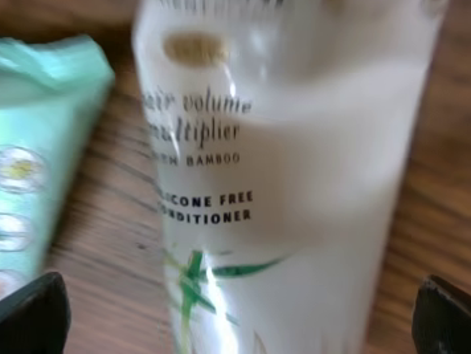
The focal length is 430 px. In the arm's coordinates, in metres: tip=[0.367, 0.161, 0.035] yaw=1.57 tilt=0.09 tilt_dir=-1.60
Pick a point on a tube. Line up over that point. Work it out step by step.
Tube: pixel (269, 170)
Where the gripper would land: (246, 231)
Gap right in the image ≈ 0.005 m
Gap up in the image ≈ 0.017 m
Image right, in the arm's axes = (cos(yaw), sin(yaw)) = (cos(1.57), sin(1.57)) = (0.001, 1.000)
Image up, in the arm's axes = (-sin(yaw), cos(yaw)) = (-1.000, 0.001)
Move = gap right × image right + gap up × image up = 0.005 × (0.001, 1.000) + 0.017 × (-1.000, 0.001) = (-0.017, 0.005) m
New position = tip + move = (0.367, 0.161) + (-0.017, 0.005) = (0.350, 0.166) m
Distance to move = √((-0.017)² + 0.005²) = 0.018 m
Lined up before the move (within 0.02 m)? 0.018 < 0.02, so yes
